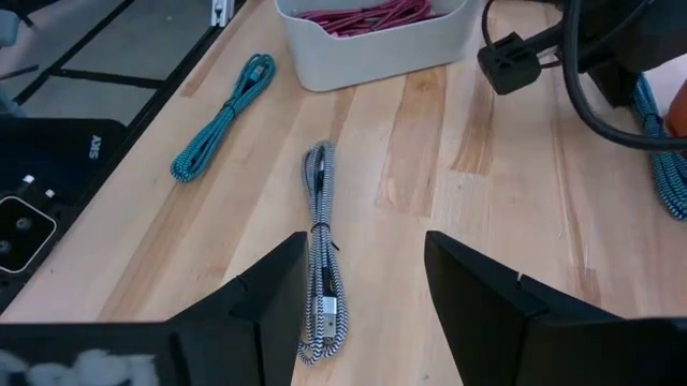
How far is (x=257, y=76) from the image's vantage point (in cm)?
35.1

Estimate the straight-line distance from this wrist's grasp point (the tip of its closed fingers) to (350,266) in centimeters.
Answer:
13.6

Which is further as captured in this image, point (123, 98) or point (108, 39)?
point (108, 39)

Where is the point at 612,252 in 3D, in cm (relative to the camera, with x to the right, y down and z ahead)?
(18.4, 4.2, 23.5)

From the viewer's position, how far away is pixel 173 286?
240 mm

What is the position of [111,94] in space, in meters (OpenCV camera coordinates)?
(-1.100, -0.455, 1.649)

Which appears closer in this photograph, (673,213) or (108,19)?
(673,213)

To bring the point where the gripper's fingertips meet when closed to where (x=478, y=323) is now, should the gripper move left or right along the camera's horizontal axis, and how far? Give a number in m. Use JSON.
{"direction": "right", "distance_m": 0.019}

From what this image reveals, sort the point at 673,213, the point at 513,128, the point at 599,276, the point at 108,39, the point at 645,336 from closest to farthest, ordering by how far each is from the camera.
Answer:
the point at 645,336 → the point at 599,276 → the point at 673,213 → the point at 513,128 → the point at 108,39

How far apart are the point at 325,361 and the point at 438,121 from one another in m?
0.219

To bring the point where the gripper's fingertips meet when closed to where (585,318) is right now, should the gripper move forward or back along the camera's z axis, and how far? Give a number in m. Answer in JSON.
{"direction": "back", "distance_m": 0.052}

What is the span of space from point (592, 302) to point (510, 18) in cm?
33.0

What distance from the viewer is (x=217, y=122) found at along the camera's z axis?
31.1 centimetres

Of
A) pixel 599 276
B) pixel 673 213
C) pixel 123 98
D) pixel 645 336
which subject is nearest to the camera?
pixel 645 336

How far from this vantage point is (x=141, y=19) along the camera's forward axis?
2057mm

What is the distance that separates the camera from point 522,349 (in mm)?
60

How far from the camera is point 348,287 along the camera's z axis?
23.3 centimetres

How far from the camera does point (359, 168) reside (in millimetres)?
290

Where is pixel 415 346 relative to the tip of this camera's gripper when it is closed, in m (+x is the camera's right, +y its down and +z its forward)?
(0.034, 0.076, 0.100)

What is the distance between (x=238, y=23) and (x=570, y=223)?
41.9cm

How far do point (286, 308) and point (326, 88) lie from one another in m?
0.296

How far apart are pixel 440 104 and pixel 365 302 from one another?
200mm

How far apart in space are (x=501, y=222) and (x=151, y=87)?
182.0 cm

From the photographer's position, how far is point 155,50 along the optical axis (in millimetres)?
1852

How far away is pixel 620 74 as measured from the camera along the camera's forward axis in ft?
0.881

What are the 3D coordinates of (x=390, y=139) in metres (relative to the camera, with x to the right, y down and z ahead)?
(0.042, -0.044, 0.306)

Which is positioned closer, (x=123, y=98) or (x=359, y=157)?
(x=359, y=157)
